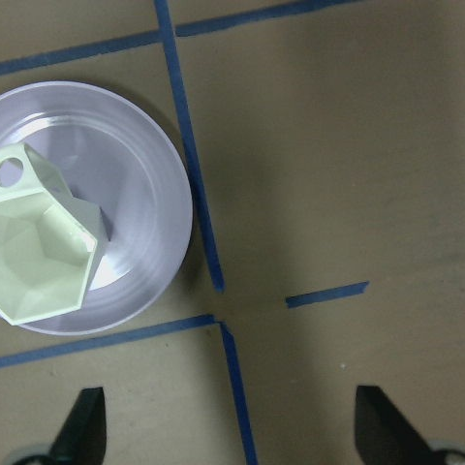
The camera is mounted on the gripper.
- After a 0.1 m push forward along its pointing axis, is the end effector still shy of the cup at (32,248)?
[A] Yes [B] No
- [A]
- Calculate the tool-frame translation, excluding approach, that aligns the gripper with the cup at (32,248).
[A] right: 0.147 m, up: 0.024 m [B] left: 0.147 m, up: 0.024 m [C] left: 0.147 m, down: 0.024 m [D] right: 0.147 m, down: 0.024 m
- [B]
